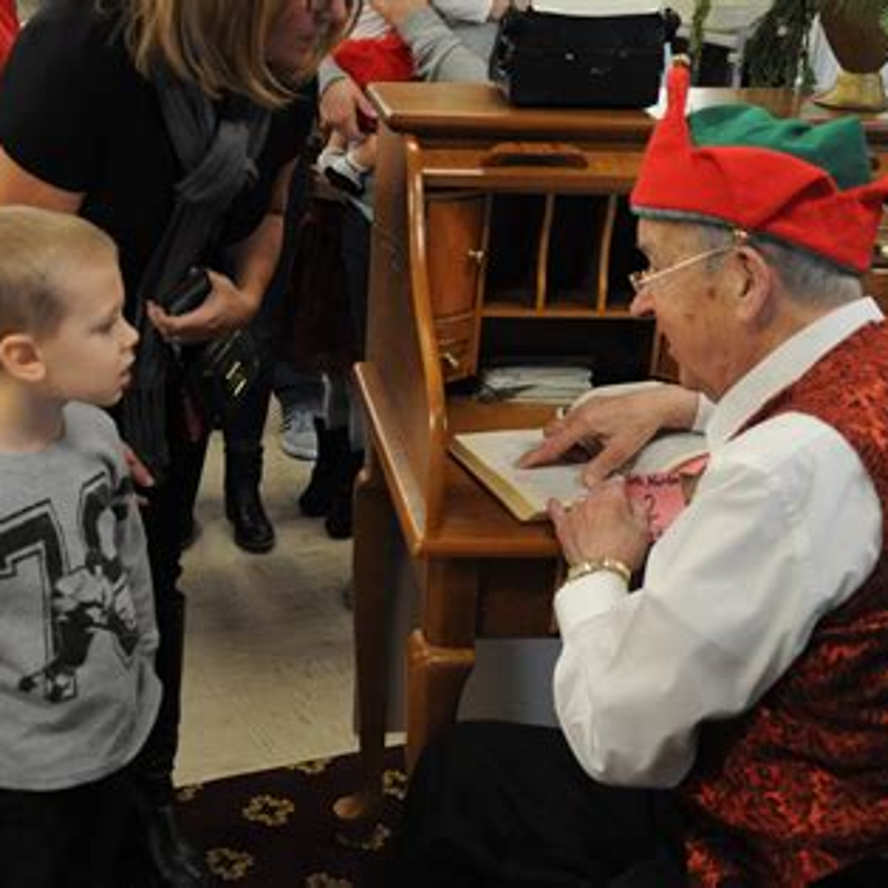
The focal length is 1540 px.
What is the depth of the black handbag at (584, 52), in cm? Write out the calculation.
Edge pixels: (490, 58), (666, 60)
Actual size ≈ 22.6 cm
Apparent size = √((666 - 490)² + (60 - 58)²) = 176 px
Distance = focal length × actual size / apparent size = 1540 × 22.6 / 176 = 197.8 cm
